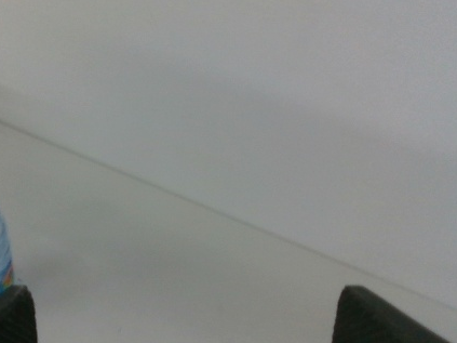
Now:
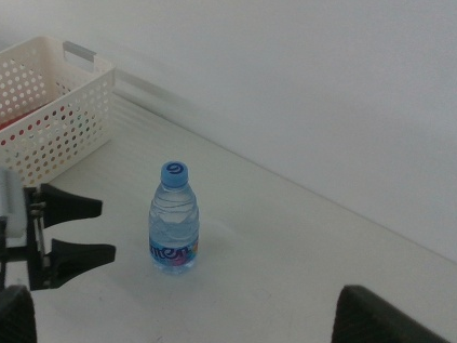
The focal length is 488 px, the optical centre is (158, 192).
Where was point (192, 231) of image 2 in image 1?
out of view
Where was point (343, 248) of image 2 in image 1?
[201, 251]
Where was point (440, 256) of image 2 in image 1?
[305, 248]
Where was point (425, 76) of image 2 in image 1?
[278, 30]
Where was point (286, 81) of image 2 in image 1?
[116, 49]
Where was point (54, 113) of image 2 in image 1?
out of view
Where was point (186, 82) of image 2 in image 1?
out of view
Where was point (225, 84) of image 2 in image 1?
[40, 59]
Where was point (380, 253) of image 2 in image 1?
[244, 252]
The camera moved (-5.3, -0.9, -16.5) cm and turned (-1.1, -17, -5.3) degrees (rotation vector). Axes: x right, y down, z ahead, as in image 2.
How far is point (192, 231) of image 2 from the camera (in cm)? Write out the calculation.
Same point in image 1: out of view, so can't triangulate
Depth ≈ 58.9 cm
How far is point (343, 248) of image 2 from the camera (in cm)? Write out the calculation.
Same point in image 1: (201, 251)
Lens distortion: small
With the camera's turn undone = (201, 251) rotated by (1.1, 17, 5.3) degrees = (349, 256)
Parallax in y = 256 - 248 = 8 px, too small to triangulate
Depth ≈ 70.1 cm
